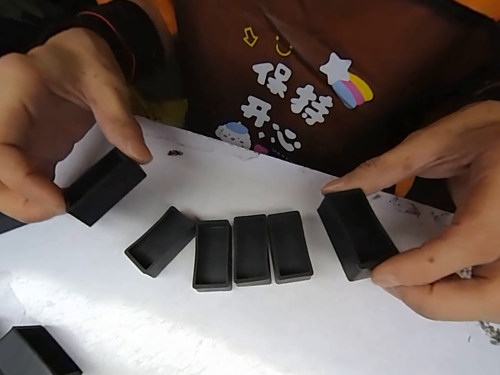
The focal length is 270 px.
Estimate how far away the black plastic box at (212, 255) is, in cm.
17.5
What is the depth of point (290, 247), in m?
0.167
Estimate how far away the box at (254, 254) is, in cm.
17.6
